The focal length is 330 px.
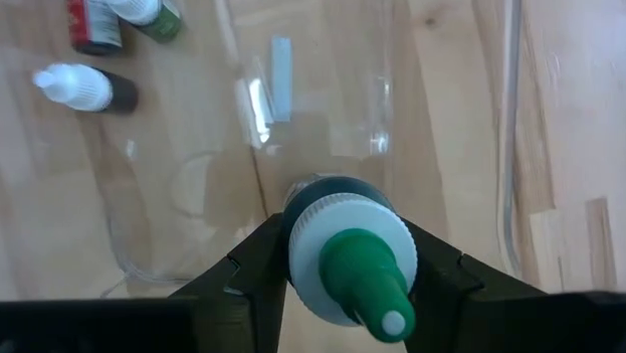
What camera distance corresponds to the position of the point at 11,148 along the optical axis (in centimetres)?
16.3

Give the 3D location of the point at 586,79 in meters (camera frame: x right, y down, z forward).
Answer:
(0.145, -0.051, 0.172)

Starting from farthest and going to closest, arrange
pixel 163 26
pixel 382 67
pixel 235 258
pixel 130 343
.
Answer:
pixel 382 67, pixel 163 26, pixel 235 258, pixel 130 343

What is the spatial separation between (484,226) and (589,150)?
0.229 feet

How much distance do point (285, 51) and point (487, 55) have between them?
0.104m

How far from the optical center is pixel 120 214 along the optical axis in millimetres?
169

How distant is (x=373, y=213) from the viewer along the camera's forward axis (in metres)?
0.077

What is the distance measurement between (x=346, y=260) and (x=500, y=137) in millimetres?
146

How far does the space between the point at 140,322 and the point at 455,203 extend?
0.171 m

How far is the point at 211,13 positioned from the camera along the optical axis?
160 millimetres

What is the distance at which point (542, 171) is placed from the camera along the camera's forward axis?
17.7 cm

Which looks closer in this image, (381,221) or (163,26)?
(381,221)

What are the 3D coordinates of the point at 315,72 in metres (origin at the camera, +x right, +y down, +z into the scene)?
(0.001, -0.052, 0.165)

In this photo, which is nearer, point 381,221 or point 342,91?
point 381,221

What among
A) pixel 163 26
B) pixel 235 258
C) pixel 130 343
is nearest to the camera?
pixel 130 343

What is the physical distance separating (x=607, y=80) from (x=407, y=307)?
0.641ft

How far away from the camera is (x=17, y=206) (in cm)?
16.6

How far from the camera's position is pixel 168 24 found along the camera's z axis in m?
0.148

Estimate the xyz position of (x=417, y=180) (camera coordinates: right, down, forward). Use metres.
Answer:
(0.055, 0.002, 0.174)

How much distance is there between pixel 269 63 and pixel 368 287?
13.2 cm

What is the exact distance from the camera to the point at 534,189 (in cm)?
17.8

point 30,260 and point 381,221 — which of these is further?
point 30,260

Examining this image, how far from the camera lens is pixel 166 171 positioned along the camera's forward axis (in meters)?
0.167
